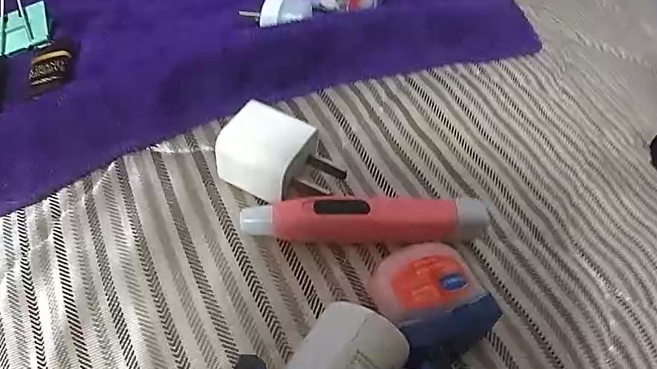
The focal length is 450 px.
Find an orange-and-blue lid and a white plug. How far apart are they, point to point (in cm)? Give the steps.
Orange-and-blue lid: at (420, 283), depth ≈ 13.7 cm
White plug: at (265, 156), depth ≈ 14.9 cm
Difference across the image ≈ 6.5 cm
Depth difference = 14.9 - 13.7 = 1.2 cm
Total distance = √(difference across the image² + depth difference²) = √(6.5² + 1.2²) = 6.6 cm
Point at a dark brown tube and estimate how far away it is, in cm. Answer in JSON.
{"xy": [49, 74], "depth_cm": 17.1}
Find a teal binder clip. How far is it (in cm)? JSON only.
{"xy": [15, 27], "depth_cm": 18.4}
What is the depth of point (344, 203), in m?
0.153
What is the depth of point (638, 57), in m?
0.291
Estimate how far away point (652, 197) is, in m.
0.202
